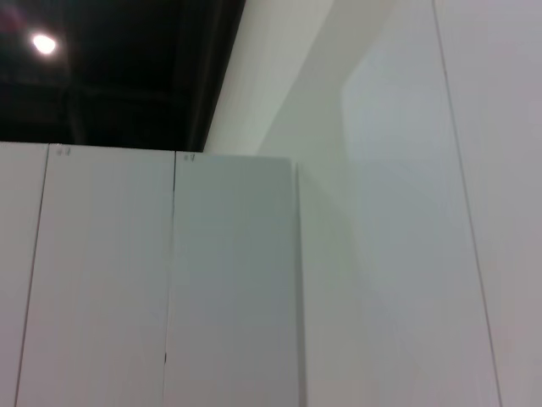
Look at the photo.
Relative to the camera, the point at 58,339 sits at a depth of 140 cm.
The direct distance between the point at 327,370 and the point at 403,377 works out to 38 cm.
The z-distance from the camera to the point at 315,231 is 138 cm.
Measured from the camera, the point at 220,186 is 160 cm away.
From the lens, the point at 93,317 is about 143 cm away.
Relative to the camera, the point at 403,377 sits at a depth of 87 cm.
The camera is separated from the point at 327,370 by 123 cm.
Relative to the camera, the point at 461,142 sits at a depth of 76 cm.
